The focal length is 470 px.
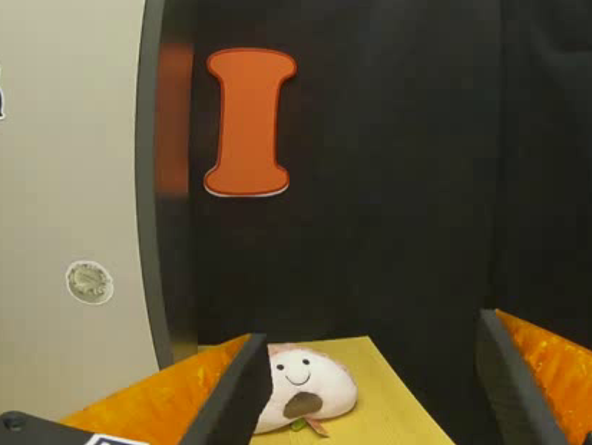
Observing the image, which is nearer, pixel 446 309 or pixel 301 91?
pixel 301 91

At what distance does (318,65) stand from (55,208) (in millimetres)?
687

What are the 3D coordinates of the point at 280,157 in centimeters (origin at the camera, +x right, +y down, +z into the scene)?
(-3.3, -15.0, 92.9)

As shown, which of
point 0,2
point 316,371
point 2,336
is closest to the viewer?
point 0,2

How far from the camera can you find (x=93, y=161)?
0.386 metres

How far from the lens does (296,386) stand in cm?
68.1

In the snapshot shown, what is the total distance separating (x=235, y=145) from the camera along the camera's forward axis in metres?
0.890

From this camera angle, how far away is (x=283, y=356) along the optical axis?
700mm

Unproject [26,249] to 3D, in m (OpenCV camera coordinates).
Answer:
(-0.251, 0.041, 0.373)

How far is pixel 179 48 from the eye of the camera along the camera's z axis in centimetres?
52.0

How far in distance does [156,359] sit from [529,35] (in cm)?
103.9

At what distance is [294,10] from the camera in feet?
2.817

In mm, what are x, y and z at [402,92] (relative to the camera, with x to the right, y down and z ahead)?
(230, -317, 934)

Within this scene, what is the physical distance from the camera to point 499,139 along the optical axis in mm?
995

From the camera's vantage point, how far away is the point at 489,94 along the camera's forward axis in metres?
0.966

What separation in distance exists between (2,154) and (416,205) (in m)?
0.841

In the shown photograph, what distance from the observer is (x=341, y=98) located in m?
0.924

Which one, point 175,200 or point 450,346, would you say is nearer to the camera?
point 175,200

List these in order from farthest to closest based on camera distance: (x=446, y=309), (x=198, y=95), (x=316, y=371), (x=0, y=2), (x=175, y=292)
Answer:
(x=446, y=309) > (x=198, y=95) > (x=316, y=371) > (x=175, y=292) > (x=0, y=2)

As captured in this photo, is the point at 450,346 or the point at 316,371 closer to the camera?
the point at 316,371

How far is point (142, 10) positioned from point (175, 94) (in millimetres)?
178

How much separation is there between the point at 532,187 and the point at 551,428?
3.212ft

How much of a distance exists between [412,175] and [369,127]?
0.516 ft
